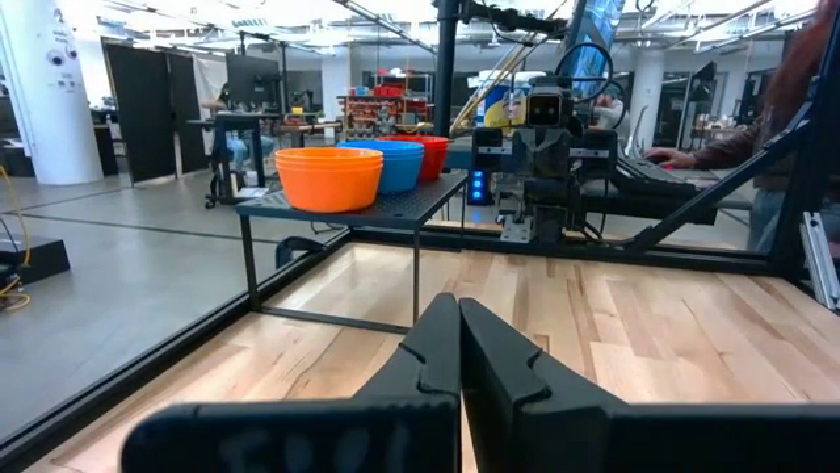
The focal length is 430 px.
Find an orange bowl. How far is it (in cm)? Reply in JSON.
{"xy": [324, 191], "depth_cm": 49.4}
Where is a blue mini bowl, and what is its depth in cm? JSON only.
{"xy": [400, 153], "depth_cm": 63.0}
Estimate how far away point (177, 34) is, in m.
4.100
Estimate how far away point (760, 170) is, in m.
0.633
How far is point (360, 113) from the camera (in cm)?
389.4
